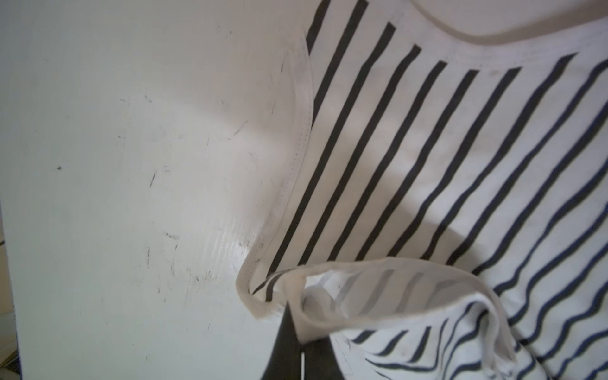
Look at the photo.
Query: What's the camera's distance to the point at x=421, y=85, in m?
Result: ~0.127 m.
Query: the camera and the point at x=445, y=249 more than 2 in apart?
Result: Yes.
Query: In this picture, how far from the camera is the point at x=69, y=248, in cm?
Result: ~20.2 cm.
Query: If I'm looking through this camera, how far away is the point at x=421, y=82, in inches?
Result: ~5.0 in.
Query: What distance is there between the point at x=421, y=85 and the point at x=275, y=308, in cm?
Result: ~18.9 cm.
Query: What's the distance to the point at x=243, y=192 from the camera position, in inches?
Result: ~6.3 in.
